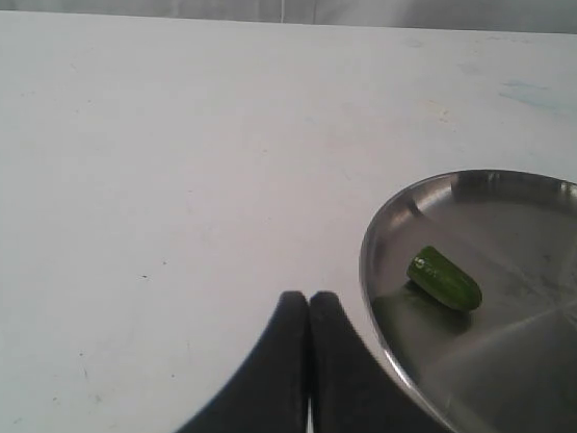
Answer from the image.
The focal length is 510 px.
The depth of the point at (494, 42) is 28.1 in.
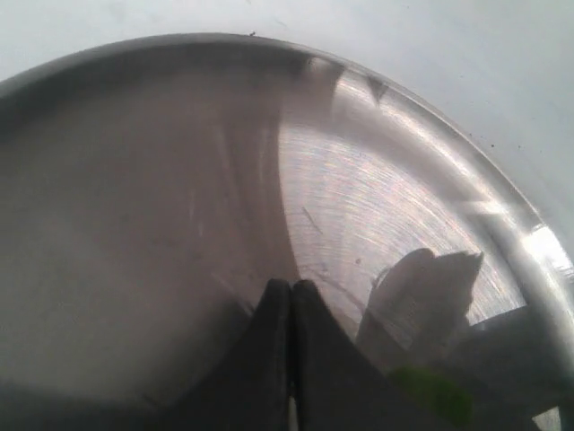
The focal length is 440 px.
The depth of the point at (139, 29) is 5.6 in.
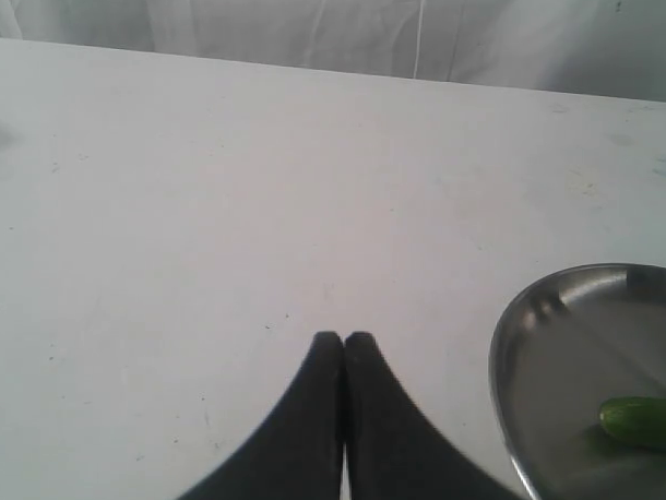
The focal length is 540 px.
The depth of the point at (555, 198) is 19.3 in.
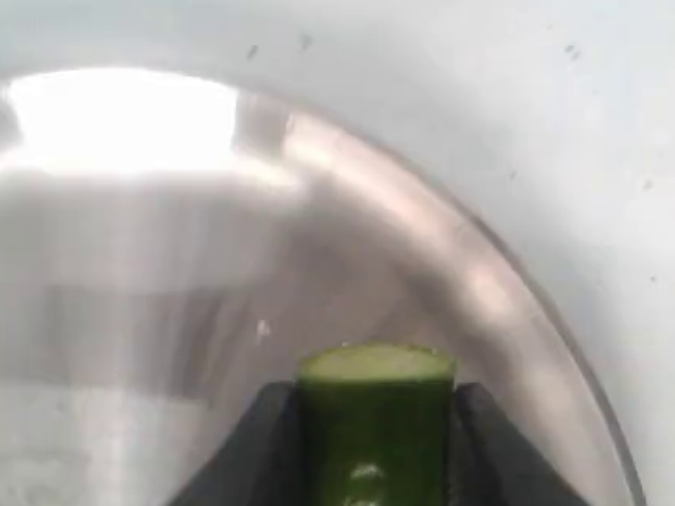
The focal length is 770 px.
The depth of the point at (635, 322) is 8.4 in.
